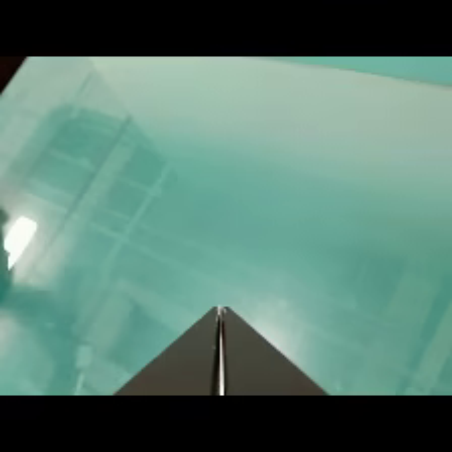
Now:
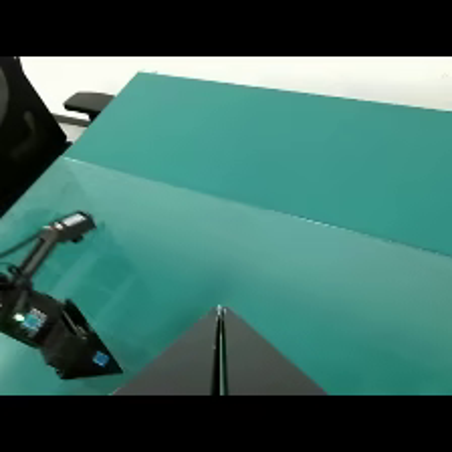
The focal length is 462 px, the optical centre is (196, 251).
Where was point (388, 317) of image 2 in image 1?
[445, 185]
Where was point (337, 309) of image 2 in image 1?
[379, 181]
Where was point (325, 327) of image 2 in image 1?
[364, 204]
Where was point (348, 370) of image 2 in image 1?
[392, 253]
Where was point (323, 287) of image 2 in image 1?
[361, 155]
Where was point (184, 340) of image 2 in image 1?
on the gripper
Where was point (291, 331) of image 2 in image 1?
[321, 212]
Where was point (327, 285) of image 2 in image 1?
[367, 152]
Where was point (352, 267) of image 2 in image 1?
[398, 126]
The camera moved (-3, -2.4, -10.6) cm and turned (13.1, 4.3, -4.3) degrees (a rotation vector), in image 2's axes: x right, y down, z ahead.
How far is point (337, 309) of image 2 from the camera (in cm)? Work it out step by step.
Match in image 1: (379, 181)
Lens distortion: small
Without the rotation = (379, 181) rotated by (-13.1, -4.3, 4.3) degrees = (340, 300)
Shift in y = 300 − 309 = -9 px, too small to triangulate
Depth ≈ 63.2 cm
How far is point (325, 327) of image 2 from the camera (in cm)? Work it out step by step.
Match in image 1: (364, 204)
Lens distortion: small
Without the rotation = (364, 204) rotated by (-13.1, -4.3, 4.3) degrees = (326, 321)
Shift in y = 321 − 327 = -6 px, too small to triangulate
Depth ≈ 62.1 cm
